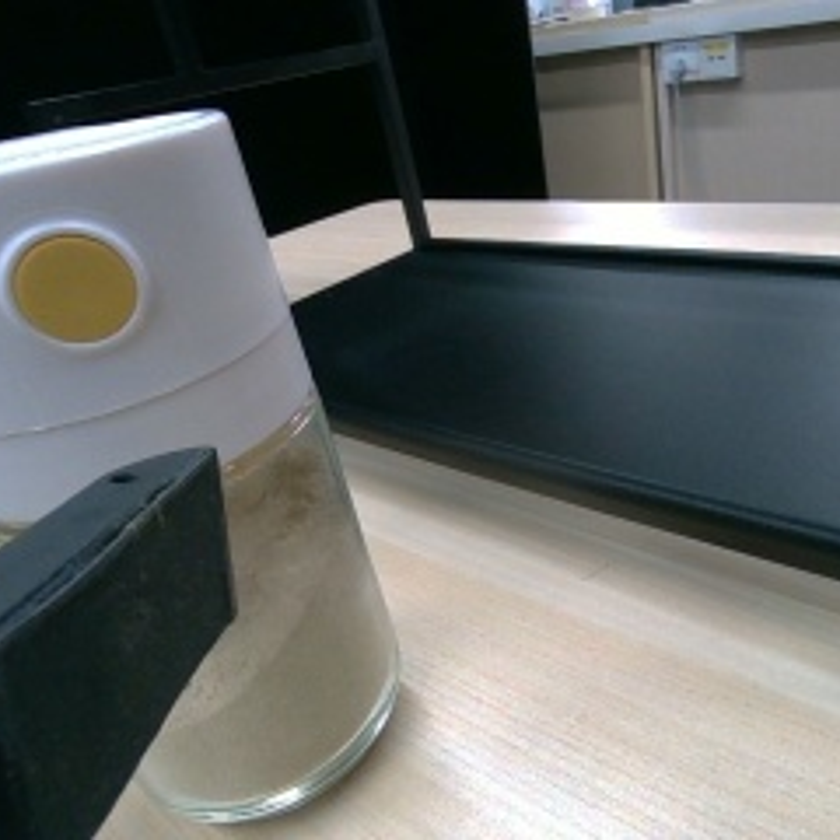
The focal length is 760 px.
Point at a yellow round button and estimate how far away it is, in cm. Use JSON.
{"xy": [75, 285], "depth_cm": 11.2}
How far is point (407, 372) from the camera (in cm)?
35.7
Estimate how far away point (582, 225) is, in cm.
59.4
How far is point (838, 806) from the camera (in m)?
0.150
